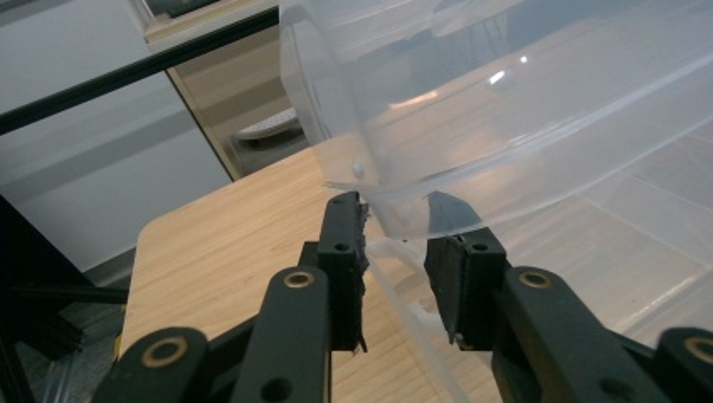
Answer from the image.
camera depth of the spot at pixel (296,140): 194.0 centimetres
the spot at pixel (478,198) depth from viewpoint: 9.2 centimetres
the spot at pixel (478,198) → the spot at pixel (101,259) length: 169.8 centimetres
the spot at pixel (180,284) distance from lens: 38.5 centimetres
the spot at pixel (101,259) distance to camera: 142.1 centimetres
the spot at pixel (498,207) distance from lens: 9.1 centimetres
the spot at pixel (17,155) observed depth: 116.7 centimetres
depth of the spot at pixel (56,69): 110.9 centimetres
